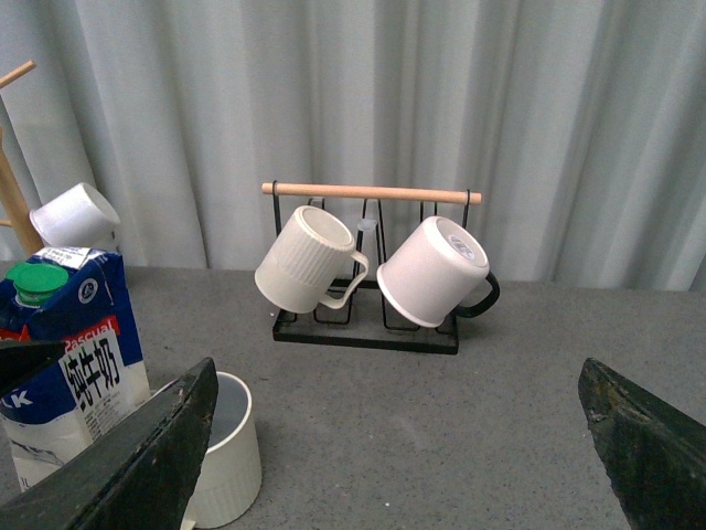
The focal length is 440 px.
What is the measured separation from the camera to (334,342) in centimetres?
53.5

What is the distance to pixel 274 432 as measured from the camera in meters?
0.424

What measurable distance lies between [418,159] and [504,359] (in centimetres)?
29.8

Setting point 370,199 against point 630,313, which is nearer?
point 370,199

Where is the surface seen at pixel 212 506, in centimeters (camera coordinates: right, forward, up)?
(-10.5, 32.5, -17.6)

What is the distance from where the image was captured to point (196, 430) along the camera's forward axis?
0.286 ft

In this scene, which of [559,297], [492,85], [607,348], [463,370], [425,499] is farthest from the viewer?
[559,297]

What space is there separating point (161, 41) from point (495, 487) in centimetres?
60.9

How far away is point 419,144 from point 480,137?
82 millimetres

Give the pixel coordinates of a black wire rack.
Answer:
[370,331]

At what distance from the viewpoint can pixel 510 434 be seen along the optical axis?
421 millimetres

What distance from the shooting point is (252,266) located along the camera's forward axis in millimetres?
700

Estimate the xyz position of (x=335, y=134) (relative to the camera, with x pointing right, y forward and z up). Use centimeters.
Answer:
(-2.4, 59.2, 18.3)

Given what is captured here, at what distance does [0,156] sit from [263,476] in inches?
17.19

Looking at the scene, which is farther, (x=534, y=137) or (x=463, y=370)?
(x=534, y=137)

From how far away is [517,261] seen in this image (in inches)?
26.46

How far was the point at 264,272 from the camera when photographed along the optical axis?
1.607ft

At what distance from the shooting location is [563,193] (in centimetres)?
60.7
